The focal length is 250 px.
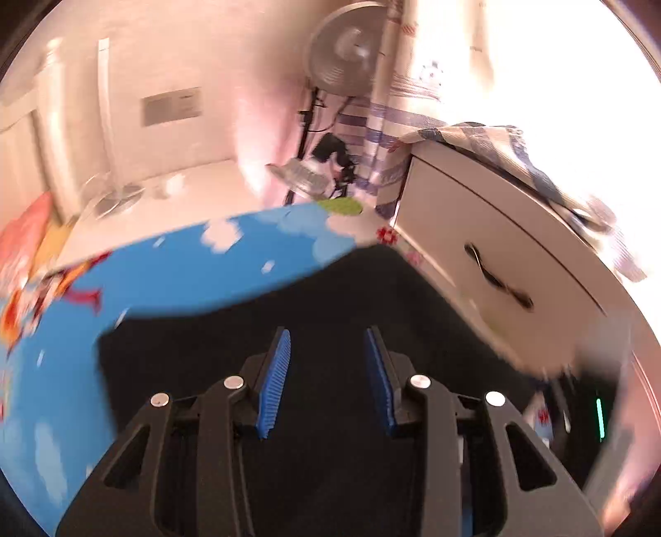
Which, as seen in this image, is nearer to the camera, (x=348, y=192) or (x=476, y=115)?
(x=476, y=115)

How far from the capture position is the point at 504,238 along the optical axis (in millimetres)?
268

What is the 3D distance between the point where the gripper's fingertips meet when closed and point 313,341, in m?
0.06

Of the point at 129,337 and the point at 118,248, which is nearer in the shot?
the point at 129,337

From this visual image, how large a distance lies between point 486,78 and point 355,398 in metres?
0.60

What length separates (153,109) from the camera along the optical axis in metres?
0.46

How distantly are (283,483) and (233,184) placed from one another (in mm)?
612

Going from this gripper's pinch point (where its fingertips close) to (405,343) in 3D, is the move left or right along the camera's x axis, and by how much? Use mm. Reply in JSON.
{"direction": "right", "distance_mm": 59}

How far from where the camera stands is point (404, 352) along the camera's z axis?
0.607 ft

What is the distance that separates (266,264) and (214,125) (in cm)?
55.3

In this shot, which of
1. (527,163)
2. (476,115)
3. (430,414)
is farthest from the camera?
(476,115)

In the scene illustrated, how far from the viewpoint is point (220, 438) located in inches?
1.84

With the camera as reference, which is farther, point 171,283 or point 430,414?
point 171,283

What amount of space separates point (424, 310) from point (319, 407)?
118 mm

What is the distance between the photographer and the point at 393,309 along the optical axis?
20.9 centimetres

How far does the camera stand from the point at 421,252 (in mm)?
403

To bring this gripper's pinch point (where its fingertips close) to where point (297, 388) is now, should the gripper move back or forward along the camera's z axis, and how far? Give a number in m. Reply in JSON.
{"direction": "forward", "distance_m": 0.032}

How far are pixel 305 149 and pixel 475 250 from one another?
21.54 inches

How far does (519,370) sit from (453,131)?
11.17 inches

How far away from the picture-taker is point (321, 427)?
14.5 cm

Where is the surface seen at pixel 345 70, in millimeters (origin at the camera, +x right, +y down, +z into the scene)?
(37, -500, 490)

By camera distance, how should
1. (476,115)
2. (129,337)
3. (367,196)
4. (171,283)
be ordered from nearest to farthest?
(129,337)
(171,283)
(476,115)
(367,196)

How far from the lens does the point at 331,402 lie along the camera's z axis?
0.16 meters

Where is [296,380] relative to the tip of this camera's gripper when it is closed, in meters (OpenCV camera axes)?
(-0.023, 0.040, 0.035)

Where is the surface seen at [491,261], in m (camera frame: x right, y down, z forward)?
(0.216, -0.015, 0.294)

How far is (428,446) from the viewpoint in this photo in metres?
0.05

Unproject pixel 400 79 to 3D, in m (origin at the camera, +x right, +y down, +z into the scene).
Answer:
(0.134, -0.372, 0.377)
